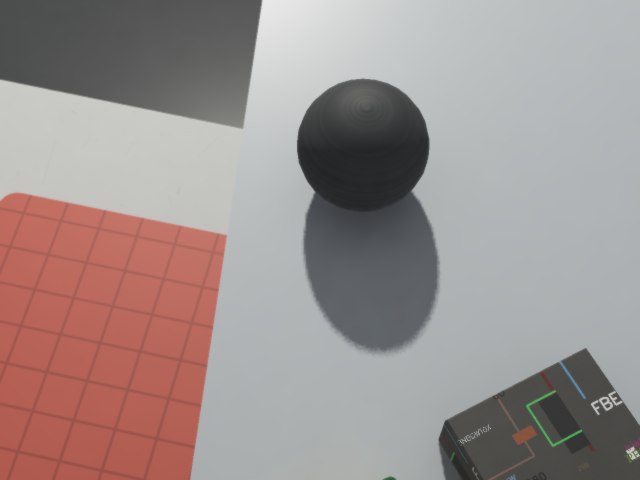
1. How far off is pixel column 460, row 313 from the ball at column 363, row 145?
about 3.9 in
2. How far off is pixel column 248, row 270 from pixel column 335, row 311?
about 1.9 in
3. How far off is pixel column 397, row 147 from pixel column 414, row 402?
about 4.8 in
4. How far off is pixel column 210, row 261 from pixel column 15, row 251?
about 6.1 in
